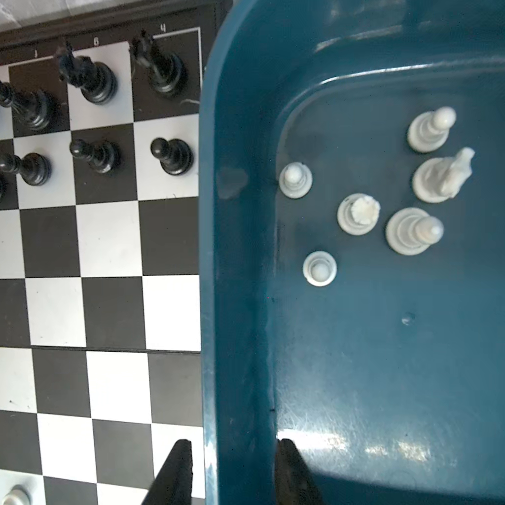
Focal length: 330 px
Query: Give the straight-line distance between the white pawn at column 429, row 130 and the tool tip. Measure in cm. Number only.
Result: 14.3
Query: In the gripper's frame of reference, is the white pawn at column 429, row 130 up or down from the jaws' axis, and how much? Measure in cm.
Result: 7.2 up
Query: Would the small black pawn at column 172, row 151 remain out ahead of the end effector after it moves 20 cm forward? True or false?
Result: false
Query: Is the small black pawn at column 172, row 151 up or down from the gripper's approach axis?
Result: up
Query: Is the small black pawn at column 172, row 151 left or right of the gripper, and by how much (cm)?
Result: 2.4 left
